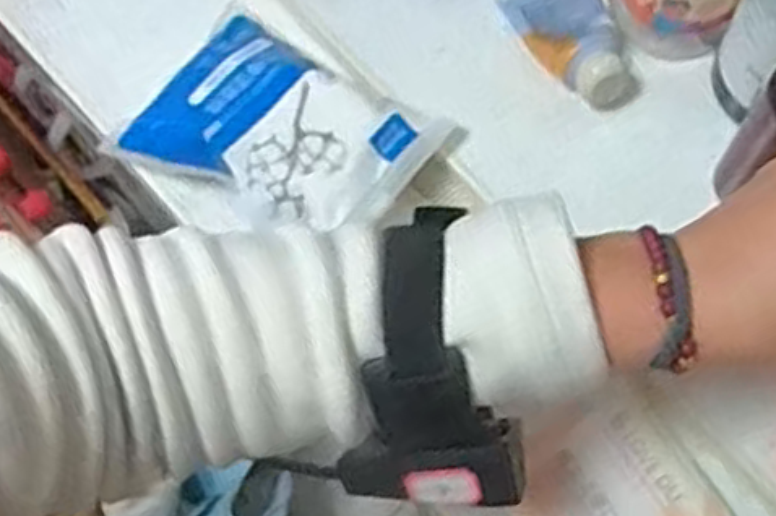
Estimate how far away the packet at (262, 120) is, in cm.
52.6
